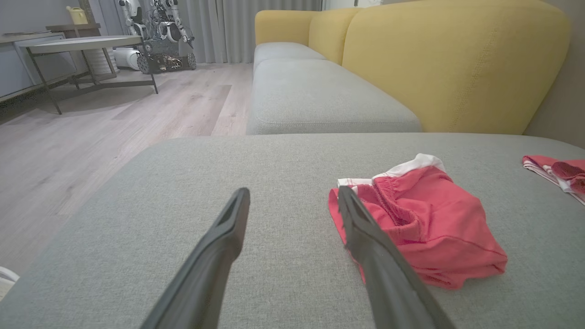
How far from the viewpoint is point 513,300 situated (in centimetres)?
20.6

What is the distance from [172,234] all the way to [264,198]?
0.388ft

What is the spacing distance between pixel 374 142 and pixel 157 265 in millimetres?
417

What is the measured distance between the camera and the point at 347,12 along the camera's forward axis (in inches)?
60.76

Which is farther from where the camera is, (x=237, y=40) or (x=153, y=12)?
(x=237, y=40)

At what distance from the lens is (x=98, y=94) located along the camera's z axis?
1.925 m

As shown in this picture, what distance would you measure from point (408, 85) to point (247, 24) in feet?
10.383

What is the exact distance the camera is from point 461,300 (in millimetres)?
207

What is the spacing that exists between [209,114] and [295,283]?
5.200 feet

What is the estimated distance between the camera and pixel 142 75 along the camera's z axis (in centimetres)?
259.3

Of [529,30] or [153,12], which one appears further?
[153,12]

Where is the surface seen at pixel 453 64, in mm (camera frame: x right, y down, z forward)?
(470, -322, 636)

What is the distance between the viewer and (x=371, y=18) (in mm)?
1136

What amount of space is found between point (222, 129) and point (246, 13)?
2645 mm

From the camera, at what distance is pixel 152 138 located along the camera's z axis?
4.155 ft

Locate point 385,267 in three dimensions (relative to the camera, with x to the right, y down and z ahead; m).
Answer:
(0.028, 0.028, 0.066)

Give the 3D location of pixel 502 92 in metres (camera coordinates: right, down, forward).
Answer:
(0.590, -0.230, 0.600)

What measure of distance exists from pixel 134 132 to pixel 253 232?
1432 mm

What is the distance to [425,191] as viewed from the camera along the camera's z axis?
24.0cm

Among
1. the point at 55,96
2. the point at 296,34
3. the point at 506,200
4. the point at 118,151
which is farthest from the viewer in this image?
the point at 296,34

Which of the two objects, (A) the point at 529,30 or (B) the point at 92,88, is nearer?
(A) the point at 529,30

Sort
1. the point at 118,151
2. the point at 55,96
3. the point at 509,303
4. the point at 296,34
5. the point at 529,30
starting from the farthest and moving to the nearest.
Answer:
the point at 296,34 → the point at 55,96 → the point at 118,151 → the point at 529,30 → the point at 509,303

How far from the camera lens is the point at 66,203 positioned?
0.820 metres
